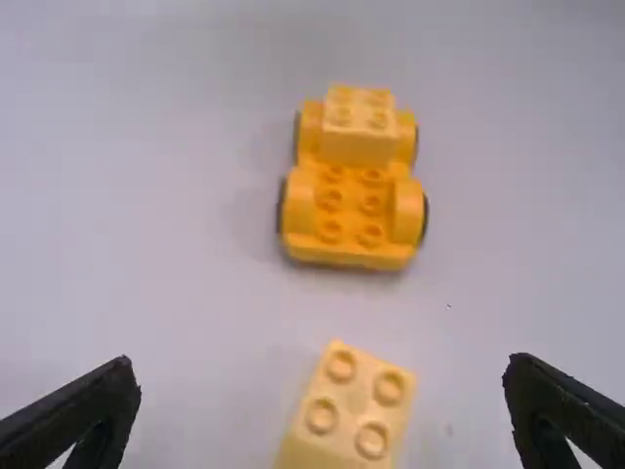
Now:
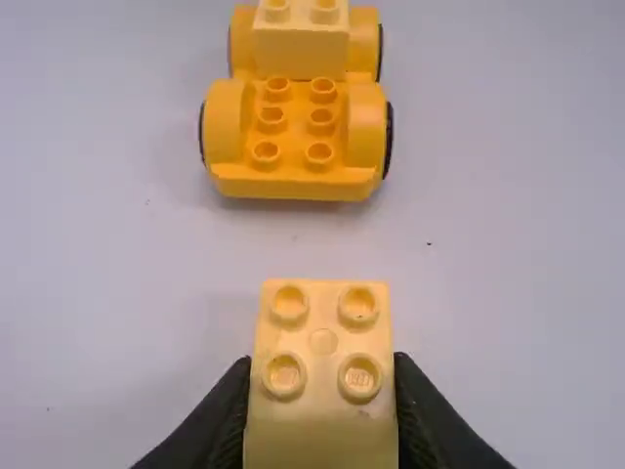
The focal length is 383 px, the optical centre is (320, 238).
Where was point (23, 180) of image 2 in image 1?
[129, 232]
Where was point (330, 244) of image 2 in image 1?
[374, 301]
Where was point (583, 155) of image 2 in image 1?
[575, 237]
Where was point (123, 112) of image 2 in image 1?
[204, 179]
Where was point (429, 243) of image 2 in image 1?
[449, 305]
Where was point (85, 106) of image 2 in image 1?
[173, 171]
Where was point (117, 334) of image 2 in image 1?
[211, 365]
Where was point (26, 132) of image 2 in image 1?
[129, 191]
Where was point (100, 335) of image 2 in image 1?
[198, 365]
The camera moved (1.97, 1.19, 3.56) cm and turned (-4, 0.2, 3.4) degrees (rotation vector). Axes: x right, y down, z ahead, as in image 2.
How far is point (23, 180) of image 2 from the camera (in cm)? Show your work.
Match in image 1: (129, 232)
Lens distortion: small
With the camera's turn undone = (129, 232) rotated by (4, -0.2, -3.4) degrees = (126, 217)
Shift in x = 126 - 23 = 103 px
Pixels from centre = 126 - 320 = -194 px
Depth = (focal length × move right - pixels from centre × move ahead) / shift = (383 × 1.97 - (-194) × 3.56) / 103 = (754.51 - (-690.64)) / 103 = 1445.15 / 103 = 14.0 cm
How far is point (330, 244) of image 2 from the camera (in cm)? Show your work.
Match in image 1: (374, 301)
Lens distortion: small
With the camera's turn undone = (374, 301) rotated by (4, -0.2, -3.4) degrees = (375, 271)
Shift in x = 375 - 330 = 45 px
Pixels from centre = 375 - 320 = 55 px
Depth = (focal length × move right - pixels from centre × move ahead) / shift = (383 × 1.97 - 55 × 3.56) / 45 = (754.51 - 195.8) / 45 = 558.71 / 45 = 12.4 cm
